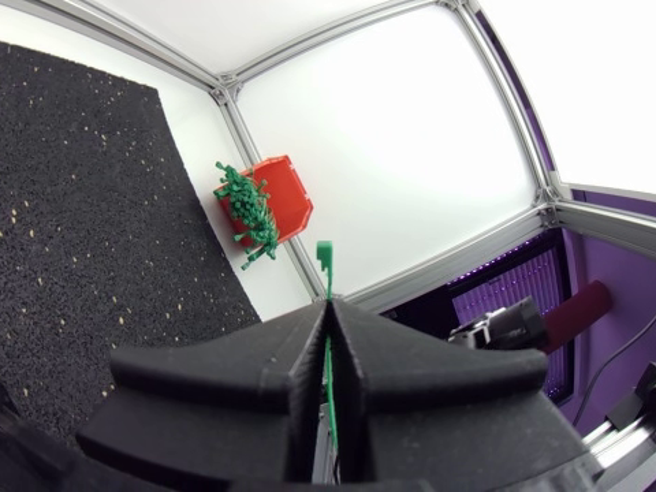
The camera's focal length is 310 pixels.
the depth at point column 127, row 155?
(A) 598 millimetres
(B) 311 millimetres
(B) 311 millimetres
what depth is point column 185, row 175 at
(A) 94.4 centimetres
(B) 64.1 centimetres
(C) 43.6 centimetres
(C) 43.6 centimetres
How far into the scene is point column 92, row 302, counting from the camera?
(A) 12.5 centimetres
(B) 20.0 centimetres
(B) 20.0 centimetres
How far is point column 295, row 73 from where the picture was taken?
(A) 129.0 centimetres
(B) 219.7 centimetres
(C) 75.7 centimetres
(C) 75.7 centimetres
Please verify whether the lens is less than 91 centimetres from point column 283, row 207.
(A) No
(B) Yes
(B) Yes
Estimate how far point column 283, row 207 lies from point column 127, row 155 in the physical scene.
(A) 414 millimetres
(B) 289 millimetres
(A) 414 millimetres
